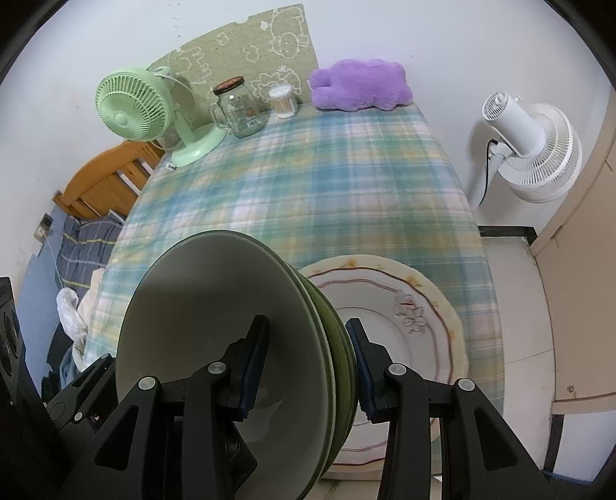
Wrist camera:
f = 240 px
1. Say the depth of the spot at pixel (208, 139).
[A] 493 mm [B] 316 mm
A
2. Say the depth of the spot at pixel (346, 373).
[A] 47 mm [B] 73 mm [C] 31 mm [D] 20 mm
B
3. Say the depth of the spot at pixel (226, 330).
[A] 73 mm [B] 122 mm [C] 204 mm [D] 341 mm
B
